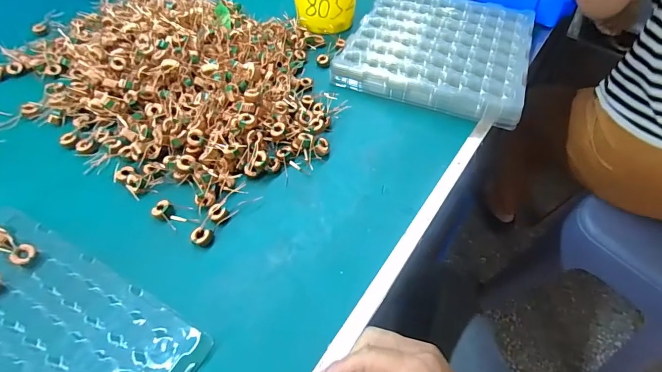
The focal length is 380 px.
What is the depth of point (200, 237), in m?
0.42
